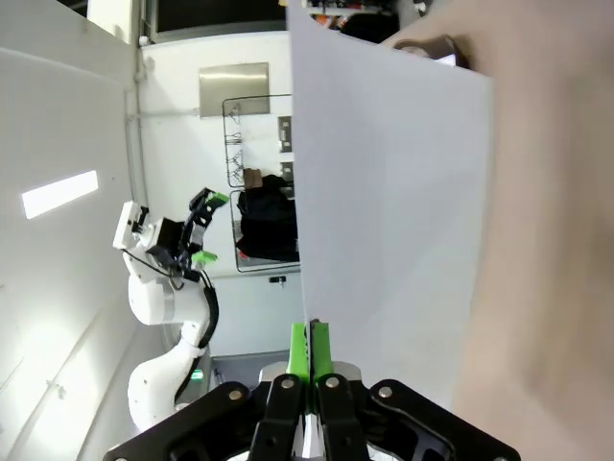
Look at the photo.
Question: How much distance lies between the spot at pixel (482, 262) and the spot at pixel (262, 22), point to point? I need it in m. Tell me briefly.
Answer: Around 4.34m.

Question: What is the true 3D distance from the spot at pixel (548, 209) to the spot at pixel (277, 311)? I need it in m. Tell me briefly.
Answer: Around 4.77m.

Question: What's farther from the viewpoint: the spot at pixel (277, 311) or the spot at pixel (124, 53)? Tell me briefly.
Answer: It's the spot at pixel (277, 311).

Question: Give the depth of the spot at pixel (425, 443) relative to the camera. I need it in m. Tell me briefly.
Answer: 0.08m or so.

Question: Say whether the spot at pixel (39, 404) is located less than 4m from the camera that shot this.
Answer: yes

Question: how far apart the spot at pixel (425, 443) and the spot at pixel (39, 404)
I need it in m. Tell me briefly.
Answer: ~2.52m

